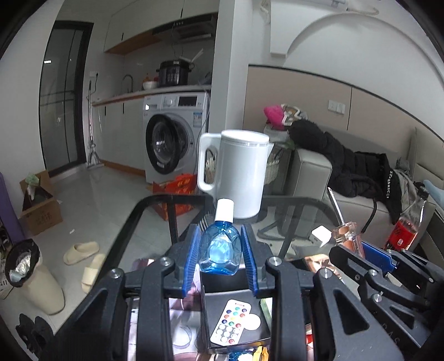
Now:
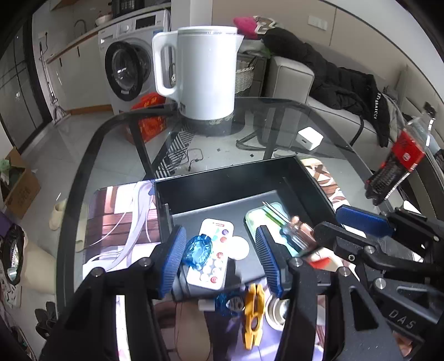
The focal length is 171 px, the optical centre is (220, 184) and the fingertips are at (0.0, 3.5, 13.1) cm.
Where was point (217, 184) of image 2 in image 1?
[244, 276]
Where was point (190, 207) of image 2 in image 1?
[220, 290]
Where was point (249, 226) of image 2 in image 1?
[263, 307]
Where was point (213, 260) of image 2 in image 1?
[232, 328]
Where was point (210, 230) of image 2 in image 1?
[233, 307]
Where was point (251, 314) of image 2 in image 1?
out of view
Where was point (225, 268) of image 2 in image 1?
[240, 334]
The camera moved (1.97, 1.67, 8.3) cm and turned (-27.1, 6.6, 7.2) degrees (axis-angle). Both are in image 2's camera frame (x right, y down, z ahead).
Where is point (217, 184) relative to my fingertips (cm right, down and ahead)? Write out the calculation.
Same point in image 1: (244, 276)
Lens distortion: too large to triangulate
Depth ~ 20.0 cm
Right of the camera = (x - centre x) * depth / focal length = (217 - 220) * 20.0 / 171 = -0.4 cm
Down from the camera = (y - centre y) * depth / focal length = (184 - 184) * 20.0 / 171 = 0.0 cm
From the fingertips = (right, down, depth) - fingertips = (-0.4, 0.0, 20.0) - (0.0, 3.5, 13.1) = (-0.4, -3.5, 6.9) cm
Is that point where the fingertips would close? no
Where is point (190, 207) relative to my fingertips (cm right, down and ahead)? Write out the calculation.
Same point in image 1: (220, 290)
Lens distortion: too large to triangulate
Depth ~ 21.9 cm
Right of the camera = (x - centre x) * depth / focal length = (190 - 220) * 21.9 / 171 = -3.8 cm
Down from the camera = (y - centre y) * depth / focal length = (207 - 184) * 21.9 / 171 = 2.9 cm
From the fingertips = (right, down, depth) - fingertips = (-3.8, 2.9, 21.9) - (0.0, 3.5, 13.1) = (-3.8, -0.6, 8.8) cm
Is that point where the fingertips would close? no
